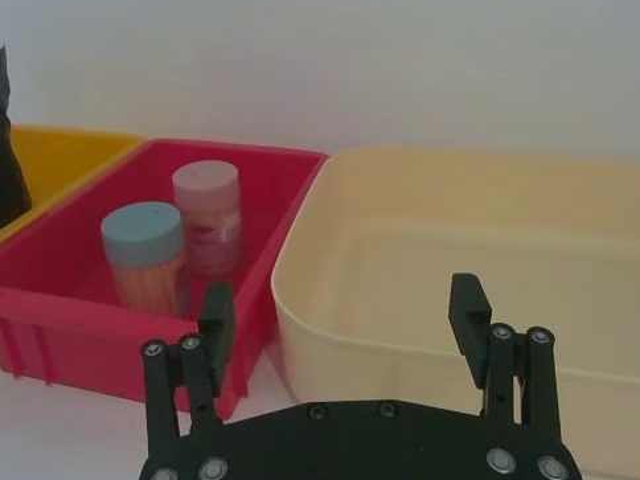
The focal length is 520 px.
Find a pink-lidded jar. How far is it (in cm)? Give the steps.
Pixel: (206, 189)
Endpoints: (203, 162), (218, 273)
Apparent size = sqrt((218 - 203)**2 + (273 - 162)**2) = 112 px
True size ~ 8.8 cm
Depth = focal length * true size / apparent size = 520 * 8.8 / 112 = 40.9 cm
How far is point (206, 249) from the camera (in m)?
0.397
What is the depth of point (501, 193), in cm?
45.3
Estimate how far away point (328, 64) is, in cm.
51.0
